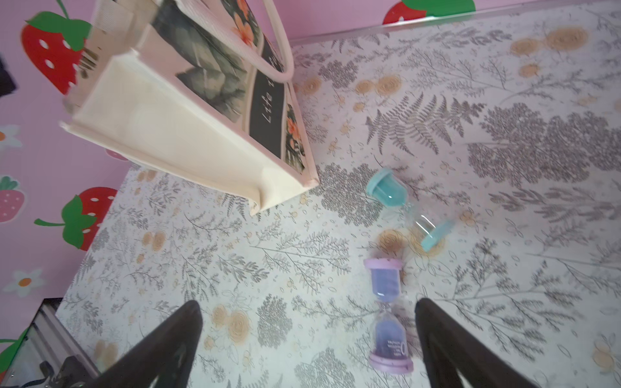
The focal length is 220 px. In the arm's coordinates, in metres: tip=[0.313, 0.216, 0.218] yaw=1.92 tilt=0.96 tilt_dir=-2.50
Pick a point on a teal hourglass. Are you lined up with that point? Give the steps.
Teal hourglass: at (389, 189)
Going straight down, the gripper lands at: (370, 305)
Error right in the image ≈ 0.043 m
Error up in the image ≈ 0.124 m
Image right, in the arm's axes = (cos(yaw), sin(yaw)) = (cos(1.92), sin(1.92)) = (-0.342, 0.940)
Image up, in the arm's axes = (-sin(yaw), cos(yaw)) = (-0.940, -0.342)
Move = error right · image right + error up · image up = 0.043 · (-0.342, 0.940) + 0.124 · (-0.940, -0.342) = (-0.131, -0.002) m
New position = tip + move = (0.313, 0.216) + (-0.131, -0.002) = (0.182, 0.214) m
Length of the move = √((-0.131)² + (-0.002)²) = 0.131 m
Lined up (within 0.02 m)? 0.131 ≥ 0.02, so no
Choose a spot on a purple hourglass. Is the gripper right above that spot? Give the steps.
Purple hourglass: at (388, 315)
Going straight down, the gripper lands at: (370, 305)
Error right in the image ≈ 0.021 m
Error up in the image ≈ -0.009 m
Image right, in the arm's axes = (cos(yaw), sin(yaw)) = (cos(1.92), sin(1.92)) = (-0.342, 0.940)
Image up, in the arm's axes = (-sin(yaw), cos(yaw)) = (-0.940, -0.342)
Move = error right · image right + error up · image up = 0.021 · (-0.342, 0.940) + (-0.009) · (-0.940, -0.342) = (0.001, 0.023) m
New position = tip + move = (0.313, 0.216) + (0.001, 0.023) = (0.314, 0.239) m
Length of the move = √(0.001² + 0.023²) = 0.023 m
Lined up (within 0.02 m)? 0.023 ≥ 0.02, so no
